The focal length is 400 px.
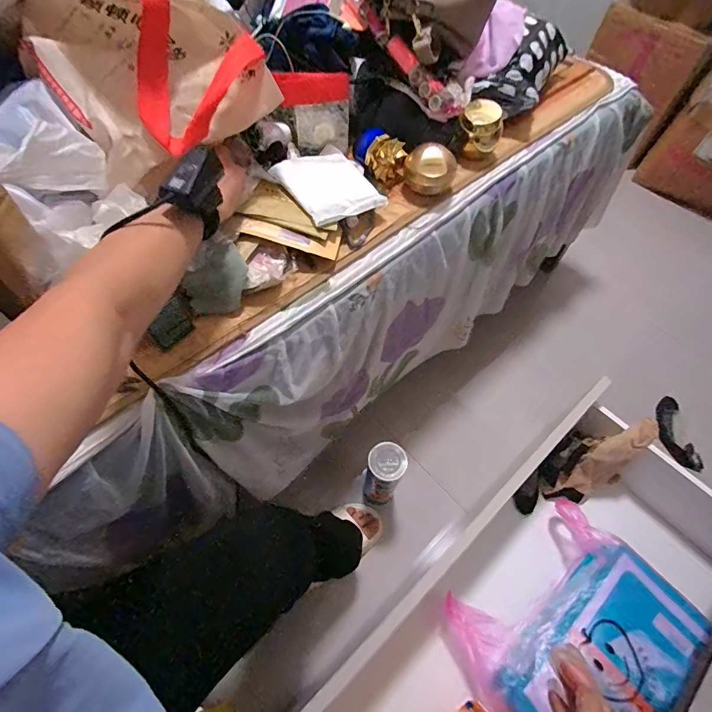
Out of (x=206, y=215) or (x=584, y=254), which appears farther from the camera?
(x=584, y=254)

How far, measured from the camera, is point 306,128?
0.56 meters

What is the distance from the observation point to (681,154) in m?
1.27

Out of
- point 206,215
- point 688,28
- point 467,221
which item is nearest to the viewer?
point 206,215

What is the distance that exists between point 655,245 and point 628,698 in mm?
1403

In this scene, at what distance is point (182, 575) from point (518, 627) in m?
0.55

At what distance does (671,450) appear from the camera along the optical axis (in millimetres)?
890

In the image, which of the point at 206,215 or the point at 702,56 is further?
the point at 702,56

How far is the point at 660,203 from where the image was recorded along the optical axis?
1.39 metres

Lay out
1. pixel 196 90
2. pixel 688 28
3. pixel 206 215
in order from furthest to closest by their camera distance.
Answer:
pixel 688 28
pixel 196 90
pixel 206 215

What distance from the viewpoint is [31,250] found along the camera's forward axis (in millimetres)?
404

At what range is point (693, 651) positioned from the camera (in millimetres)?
593

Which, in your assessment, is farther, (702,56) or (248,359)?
(702,56)

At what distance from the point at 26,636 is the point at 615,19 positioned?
1.93m

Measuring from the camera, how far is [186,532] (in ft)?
1.77

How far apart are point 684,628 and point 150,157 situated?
98.5 cm

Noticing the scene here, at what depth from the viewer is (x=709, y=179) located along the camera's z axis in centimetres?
122.9

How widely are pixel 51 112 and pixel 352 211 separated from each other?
1.153 ft

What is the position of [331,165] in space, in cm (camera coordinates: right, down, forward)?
(-3.5, -26.9, 56.1)

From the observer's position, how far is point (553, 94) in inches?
29.60

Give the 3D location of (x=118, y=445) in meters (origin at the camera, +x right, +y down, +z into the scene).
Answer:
(-0.240, 0.091, 0.403)

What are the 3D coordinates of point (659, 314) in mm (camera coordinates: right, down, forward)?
(1059, -145, 1388)

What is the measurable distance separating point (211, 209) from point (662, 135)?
1.61 metres
